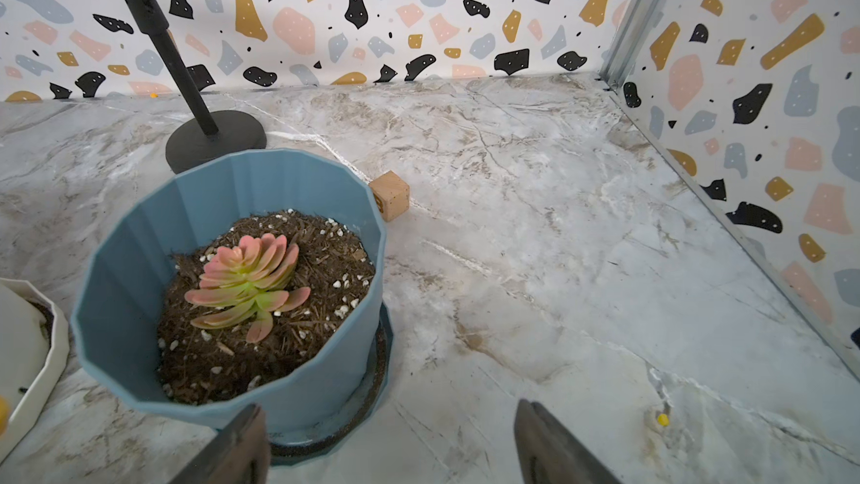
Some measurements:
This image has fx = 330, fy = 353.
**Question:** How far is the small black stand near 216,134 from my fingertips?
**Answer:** 38.7 cm

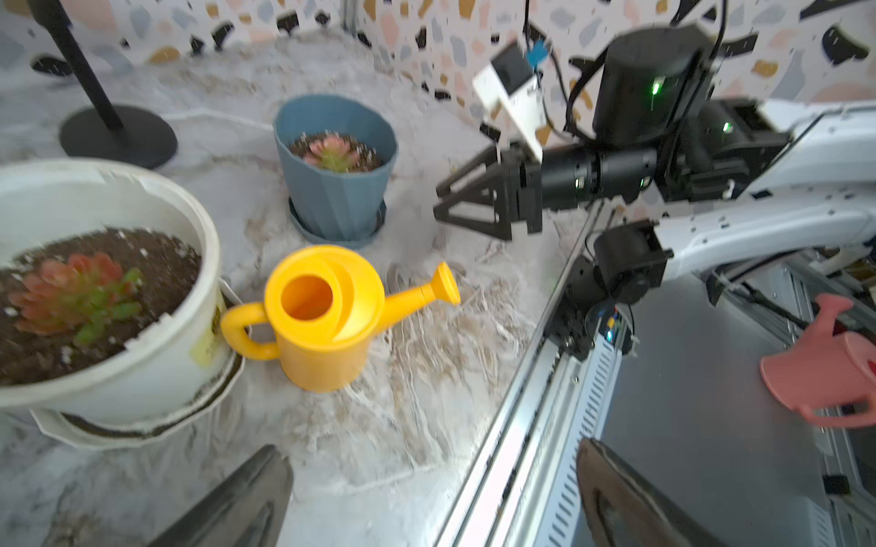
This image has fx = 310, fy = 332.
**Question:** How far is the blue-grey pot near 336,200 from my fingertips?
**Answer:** 30.1 cm

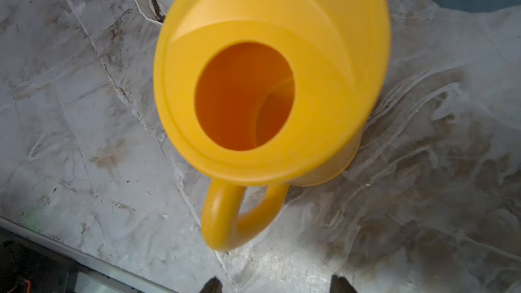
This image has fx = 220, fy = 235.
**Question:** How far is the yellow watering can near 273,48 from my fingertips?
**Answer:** 9.0 cm

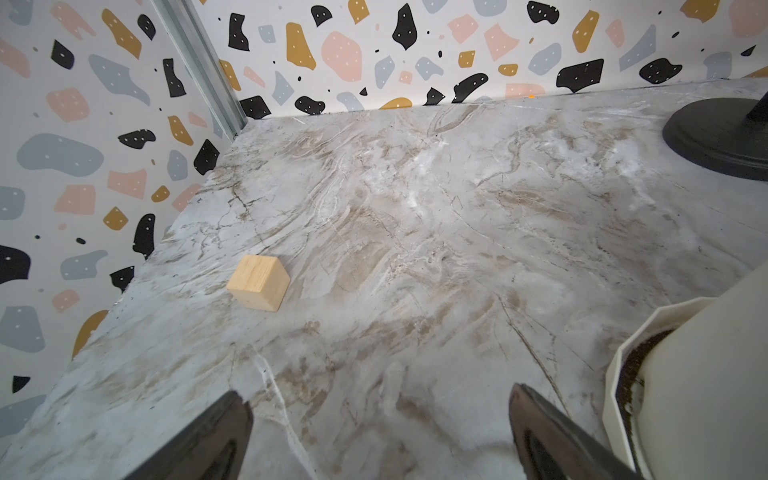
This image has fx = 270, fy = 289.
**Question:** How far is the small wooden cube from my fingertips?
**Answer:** 13.7 cm

